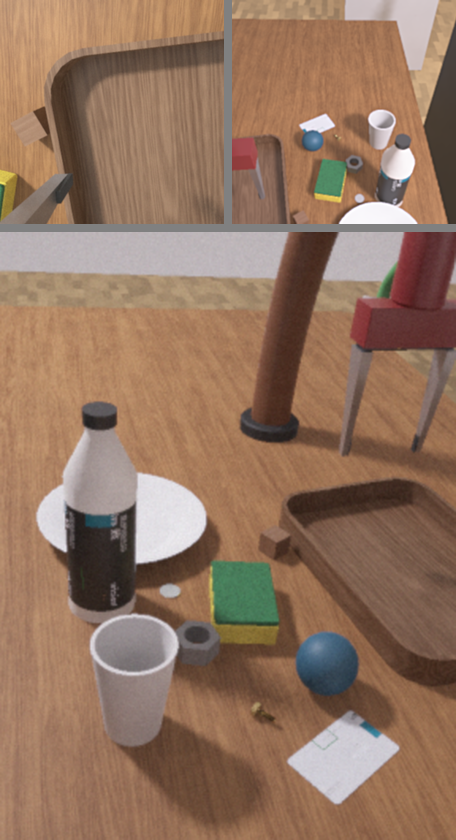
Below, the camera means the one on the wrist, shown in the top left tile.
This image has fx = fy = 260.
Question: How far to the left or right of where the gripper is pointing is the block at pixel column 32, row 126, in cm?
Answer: left: 10.7cm

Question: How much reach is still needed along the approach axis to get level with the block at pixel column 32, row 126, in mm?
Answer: roughly 97mm

